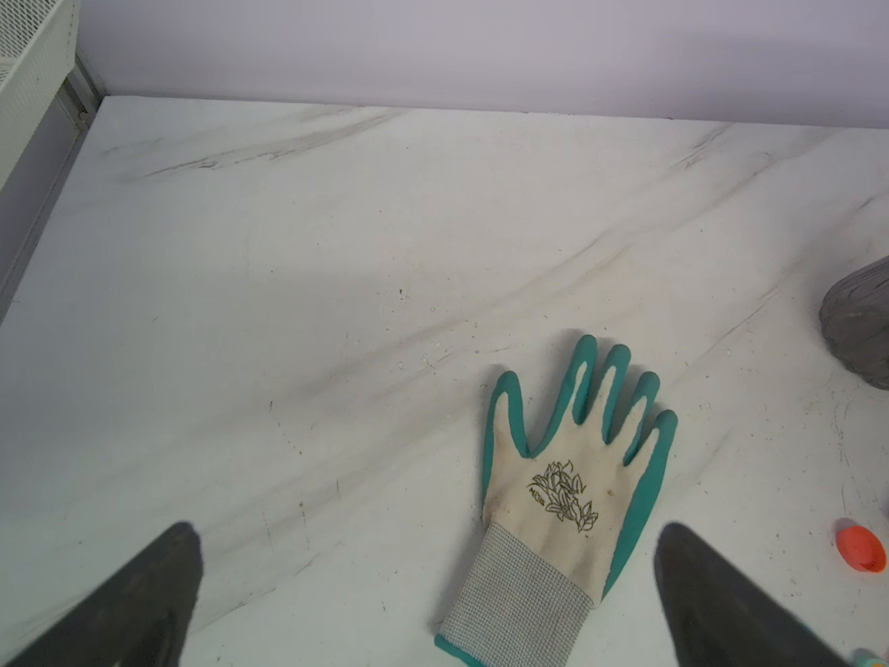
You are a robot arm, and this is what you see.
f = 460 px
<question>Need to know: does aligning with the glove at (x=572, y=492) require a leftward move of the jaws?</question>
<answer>No</answer>
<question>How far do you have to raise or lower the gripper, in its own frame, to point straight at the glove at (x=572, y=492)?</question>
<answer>16.1 cm down</answer>
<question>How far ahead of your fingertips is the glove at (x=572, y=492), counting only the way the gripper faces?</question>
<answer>About 15.1 cm</answer>
